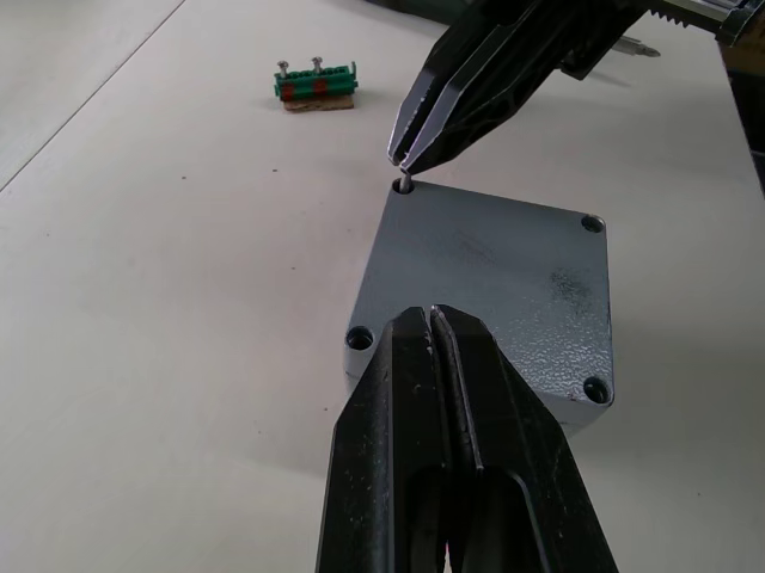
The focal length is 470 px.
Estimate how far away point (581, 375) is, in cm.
12.8
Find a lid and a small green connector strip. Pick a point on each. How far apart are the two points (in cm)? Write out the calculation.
Lid: pixel (497, 287), depth ≈ 14.0 cm
Small green connector strip: pixel (314, 88), depth ≈ 27.3 cm
Offset across the image ≈ 13.7 cm
Depth offset = 27.3 - 14.0 = 13.3 cm
Straight-line distance = √(offset across the image² + depth offset²) = √(13.7² + 13.3²) = 19.1 cm
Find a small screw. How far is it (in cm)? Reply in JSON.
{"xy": [404, 184], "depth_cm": 15.1}
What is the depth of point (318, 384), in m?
0.183
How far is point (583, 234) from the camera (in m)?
0.152
